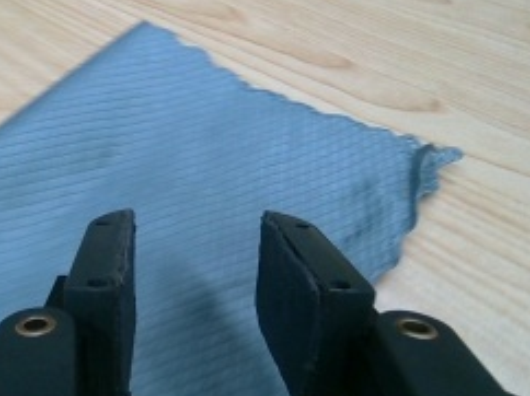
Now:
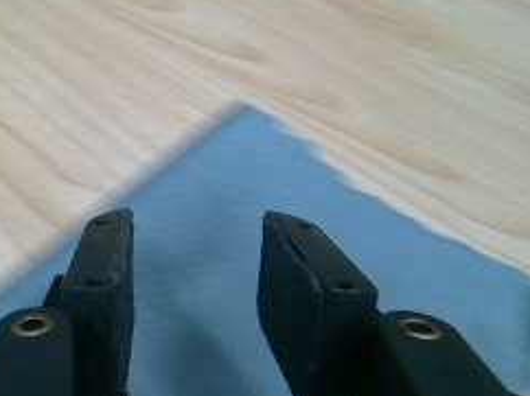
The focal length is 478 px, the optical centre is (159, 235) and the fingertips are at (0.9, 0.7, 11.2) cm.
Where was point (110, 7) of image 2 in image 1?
out of view
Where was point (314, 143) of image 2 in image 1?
[213, 49]
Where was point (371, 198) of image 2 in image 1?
[268, 93]
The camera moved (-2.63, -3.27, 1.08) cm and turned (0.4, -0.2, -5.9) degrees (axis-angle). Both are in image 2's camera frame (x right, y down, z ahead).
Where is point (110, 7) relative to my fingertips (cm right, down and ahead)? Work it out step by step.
In image 1: out of view, so can't triangulate
Depth by eye ≈ 21.1 cm
Right of the camera = (x - centre x) · depth / focal length = (110 - 159) · 21.1 / 478 = -2.2 cm
Down from the camera = (y - centre y) · depth / focal length = (7 - 235) · 21.1 / 478 = -10.1 cm
From the fingertips = (right, down, depth) - fingertips = (-2.2, -10.1, 21.1) - (0.9, 0.7, 11.2) = (-3.1, -10.8, 9.9) cm
Is that point where the fingertips would close? no
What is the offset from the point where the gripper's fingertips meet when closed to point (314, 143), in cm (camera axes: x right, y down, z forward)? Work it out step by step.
In image 1: (213, 49)
Lens distortion: small
With the camera's turn undone = (213, 49) rotated by (-0.4, 0.2, 5.9) degrees = (233, 59)
Shift in y = 59 - 143 = -84 px
Pixels from centre = 59 - 235 = -176 px
Depth = (focal length · move down - pixels from centre · move ahead) / shift = (478 · (-3.27) - (-176) · 1.08) / (-84) = (-1563.06 - (-190.08)) / (-84) = -1372.98 / (-84) = 16.3 cm
Right of the camera = (x - centre x) · depth / focal length = (314 - 159) · 16.3 / 478 = 5.3 cm
Down from the camera = (y - centre y) · depth / focal length = (143 - 235) · 16.3 / 478 = -3.1 cm
From the fingertips = (right, down, depth) - fingertips = (5.3, -3.1, 16.3) - (0.9, 0.7, 11.2) = (4.4, -3.8, 5.1) cm
Is that point where the fingertips would close? no
